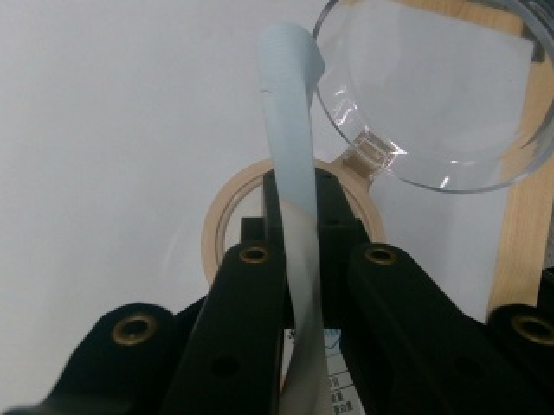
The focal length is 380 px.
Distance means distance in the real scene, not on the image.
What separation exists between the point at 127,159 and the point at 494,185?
22.5 cm

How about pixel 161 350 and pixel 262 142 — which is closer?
pixel 161 350

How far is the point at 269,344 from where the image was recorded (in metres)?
0.056

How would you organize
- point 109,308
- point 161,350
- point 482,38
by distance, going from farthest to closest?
1. point 482,38
2. point 109,308
3. point 161,350

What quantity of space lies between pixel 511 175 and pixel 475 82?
0.204m

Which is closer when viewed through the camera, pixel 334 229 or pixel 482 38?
pixel 334 229

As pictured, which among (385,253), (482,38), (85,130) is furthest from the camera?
(482,38)

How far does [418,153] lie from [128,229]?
0.190 m

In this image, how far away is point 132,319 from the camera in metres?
0.064

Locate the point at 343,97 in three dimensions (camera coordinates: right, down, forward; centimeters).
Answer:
(2.5, -4.2, 14.4)

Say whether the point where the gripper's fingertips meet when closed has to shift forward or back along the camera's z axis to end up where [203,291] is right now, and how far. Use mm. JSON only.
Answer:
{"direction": "forward", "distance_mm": 134}

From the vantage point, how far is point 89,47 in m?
0.275

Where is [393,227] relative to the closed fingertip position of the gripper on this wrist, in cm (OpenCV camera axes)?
(7.2, 1.2, 14.8)

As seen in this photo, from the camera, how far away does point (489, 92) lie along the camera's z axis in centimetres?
28.3

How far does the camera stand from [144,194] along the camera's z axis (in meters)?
0.257

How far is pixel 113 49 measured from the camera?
0.276m

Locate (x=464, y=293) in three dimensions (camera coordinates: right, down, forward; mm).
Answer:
(126, 58, 254)

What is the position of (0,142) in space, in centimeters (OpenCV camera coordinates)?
(-19.4, -4.6, 25.9)

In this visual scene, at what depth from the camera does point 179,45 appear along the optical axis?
0.279m

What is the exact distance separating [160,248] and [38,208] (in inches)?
3.45

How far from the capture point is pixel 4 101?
0.265 meters

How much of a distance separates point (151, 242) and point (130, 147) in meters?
0.069

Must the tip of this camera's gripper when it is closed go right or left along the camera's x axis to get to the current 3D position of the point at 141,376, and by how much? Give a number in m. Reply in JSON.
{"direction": "left", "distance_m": 0.028}

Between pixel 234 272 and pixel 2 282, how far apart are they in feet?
0.794

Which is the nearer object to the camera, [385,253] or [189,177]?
[385,253]

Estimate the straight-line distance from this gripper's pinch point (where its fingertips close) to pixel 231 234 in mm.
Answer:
62

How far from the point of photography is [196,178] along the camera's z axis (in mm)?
260
